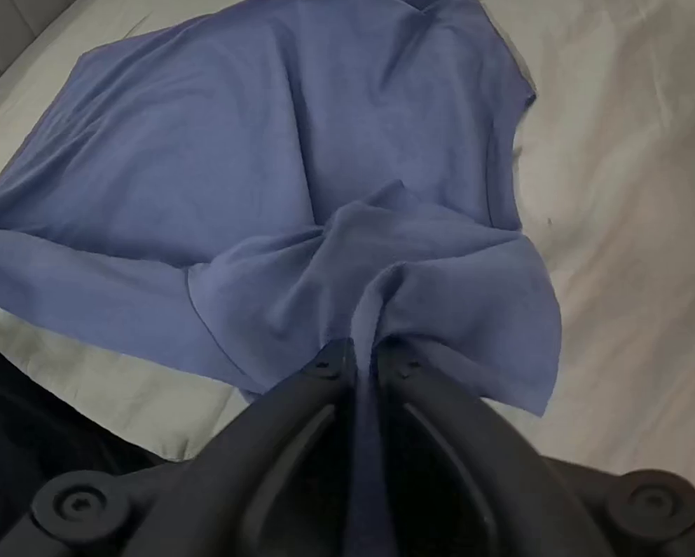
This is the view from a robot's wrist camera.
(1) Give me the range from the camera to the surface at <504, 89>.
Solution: 10.2 inches.
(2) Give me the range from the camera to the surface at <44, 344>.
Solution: 10.3 inches.
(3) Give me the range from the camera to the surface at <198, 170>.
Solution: 11.2 inches.
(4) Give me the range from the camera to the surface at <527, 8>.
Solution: 12.1 inches.
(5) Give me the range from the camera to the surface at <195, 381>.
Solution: 9.2 inches.
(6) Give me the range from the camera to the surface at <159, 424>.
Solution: 8.9 inches.
